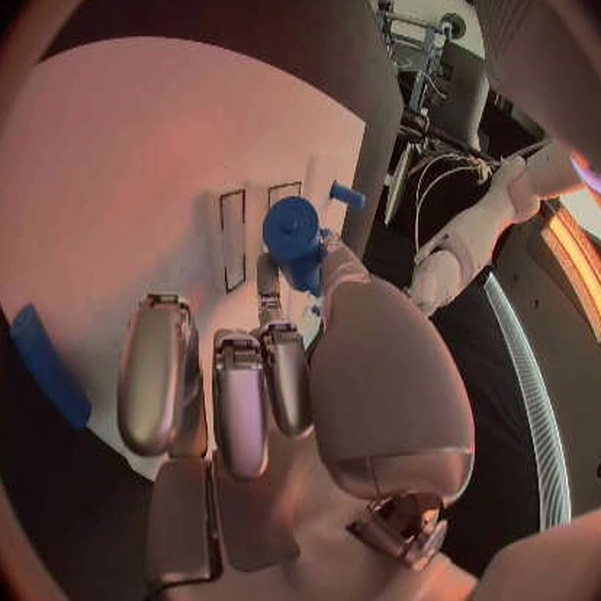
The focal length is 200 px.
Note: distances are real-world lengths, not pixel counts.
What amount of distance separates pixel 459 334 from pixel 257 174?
72.02 inches

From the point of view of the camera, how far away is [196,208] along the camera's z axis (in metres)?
0.100

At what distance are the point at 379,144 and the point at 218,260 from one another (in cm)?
44.1

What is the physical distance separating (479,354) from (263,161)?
193.1 cm

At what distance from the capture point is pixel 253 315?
0.193 metres

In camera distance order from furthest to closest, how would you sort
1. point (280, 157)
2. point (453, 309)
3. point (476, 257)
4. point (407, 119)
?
point (453, 309) → point (407, 119) → point (476, 257) → point (280, 157)

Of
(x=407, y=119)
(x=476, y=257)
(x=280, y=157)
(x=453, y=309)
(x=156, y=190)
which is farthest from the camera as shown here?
(x=453, y=309)

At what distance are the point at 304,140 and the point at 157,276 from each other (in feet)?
0.491

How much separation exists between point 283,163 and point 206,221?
78 mm

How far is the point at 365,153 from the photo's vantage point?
0.315 meters

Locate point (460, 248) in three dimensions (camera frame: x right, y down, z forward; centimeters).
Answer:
(31.7, -8.6, 30.2)

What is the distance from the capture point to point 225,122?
0.092 meters

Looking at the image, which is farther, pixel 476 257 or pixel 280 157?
pixel 476 257

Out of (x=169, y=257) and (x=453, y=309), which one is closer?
(x=169, y=257)

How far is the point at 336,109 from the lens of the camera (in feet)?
0.588

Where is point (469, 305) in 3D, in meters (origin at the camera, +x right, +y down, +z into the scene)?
(1.839, 0.028, 1.634)

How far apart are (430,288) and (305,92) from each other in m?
0.319

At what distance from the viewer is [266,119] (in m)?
0.114

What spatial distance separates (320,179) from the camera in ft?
0.670

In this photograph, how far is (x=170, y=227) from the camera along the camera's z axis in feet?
0.295

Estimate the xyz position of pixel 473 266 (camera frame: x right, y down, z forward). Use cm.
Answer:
(34.8, -5.9, 29.6)

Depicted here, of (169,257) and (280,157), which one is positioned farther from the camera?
(280,157)

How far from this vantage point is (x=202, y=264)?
0.389 feet
